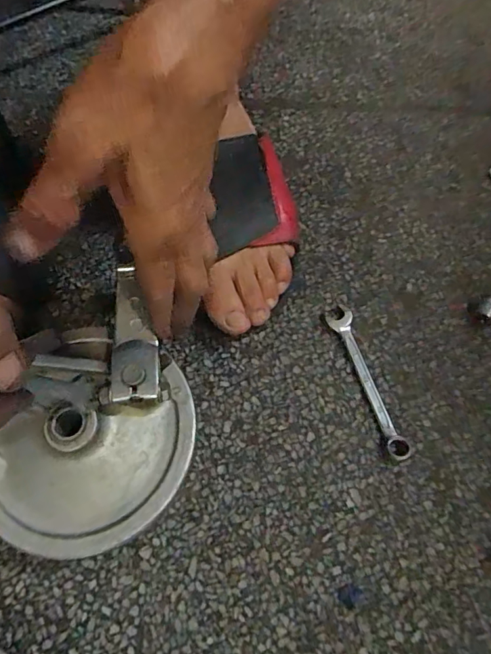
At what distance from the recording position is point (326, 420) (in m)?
0.312

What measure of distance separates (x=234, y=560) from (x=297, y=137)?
13.85 inches

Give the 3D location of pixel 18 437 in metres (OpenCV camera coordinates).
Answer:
(-0.133, 0.065, 0.263)

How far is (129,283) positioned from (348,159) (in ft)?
0.813

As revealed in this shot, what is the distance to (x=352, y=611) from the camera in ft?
0.881

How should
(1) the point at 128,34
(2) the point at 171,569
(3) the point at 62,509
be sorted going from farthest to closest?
(2) the point at 171,569 > (3) the point at 62,509 > (1) the point at 128,34

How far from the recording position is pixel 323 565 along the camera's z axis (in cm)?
27.8

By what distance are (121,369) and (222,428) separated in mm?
93

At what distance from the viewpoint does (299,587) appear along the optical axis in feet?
0.896

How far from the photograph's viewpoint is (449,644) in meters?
0.263

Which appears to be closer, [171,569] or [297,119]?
[171,569]

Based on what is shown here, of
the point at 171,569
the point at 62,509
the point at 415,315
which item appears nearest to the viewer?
the point at 62,509

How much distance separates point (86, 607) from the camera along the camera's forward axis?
269 mm

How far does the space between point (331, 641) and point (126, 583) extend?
12.6 centimetres

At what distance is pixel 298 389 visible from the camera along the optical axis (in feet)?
1.054

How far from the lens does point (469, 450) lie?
1.005 feet

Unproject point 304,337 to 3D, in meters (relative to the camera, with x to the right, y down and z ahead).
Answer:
(0.044, 0.008, 0.336)

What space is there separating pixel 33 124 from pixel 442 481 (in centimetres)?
46.4

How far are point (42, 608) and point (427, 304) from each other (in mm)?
330

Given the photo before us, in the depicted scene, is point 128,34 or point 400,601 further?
point 400,601

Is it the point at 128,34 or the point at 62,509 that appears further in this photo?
the point at 62,509

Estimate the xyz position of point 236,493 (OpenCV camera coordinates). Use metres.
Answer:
(-0.006, 0.109, 0.294)

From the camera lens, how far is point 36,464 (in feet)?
0.846
